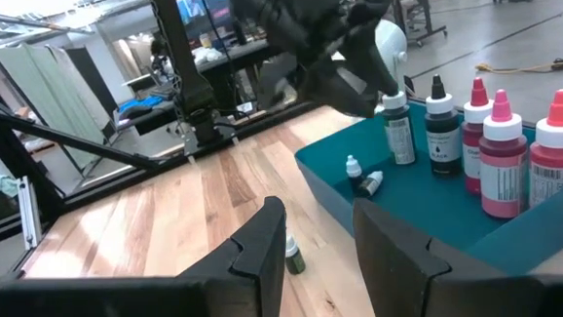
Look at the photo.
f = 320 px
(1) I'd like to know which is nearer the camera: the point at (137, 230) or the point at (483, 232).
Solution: the point at (483, 232)
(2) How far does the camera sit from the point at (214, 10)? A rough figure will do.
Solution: around 1.19 metres
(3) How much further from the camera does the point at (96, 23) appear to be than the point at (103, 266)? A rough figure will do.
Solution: around 3.94 metres
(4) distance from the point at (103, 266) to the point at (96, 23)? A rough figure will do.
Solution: around 4.98 metres
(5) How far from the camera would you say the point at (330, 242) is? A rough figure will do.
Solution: around 0.35 metres
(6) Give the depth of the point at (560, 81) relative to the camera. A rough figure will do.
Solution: around 2.45 metres
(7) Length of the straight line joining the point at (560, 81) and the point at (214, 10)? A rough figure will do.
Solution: around 2.78 metres
